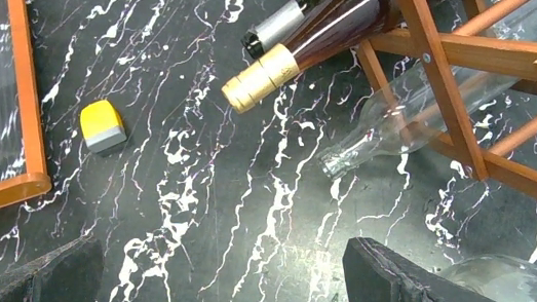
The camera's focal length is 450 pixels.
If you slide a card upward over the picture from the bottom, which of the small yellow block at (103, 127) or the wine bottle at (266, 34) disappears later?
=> The wine bottle.
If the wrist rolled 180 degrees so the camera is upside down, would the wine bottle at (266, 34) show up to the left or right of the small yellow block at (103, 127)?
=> Left.
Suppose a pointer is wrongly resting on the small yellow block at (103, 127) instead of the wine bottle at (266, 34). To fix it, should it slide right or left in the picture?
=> Right.
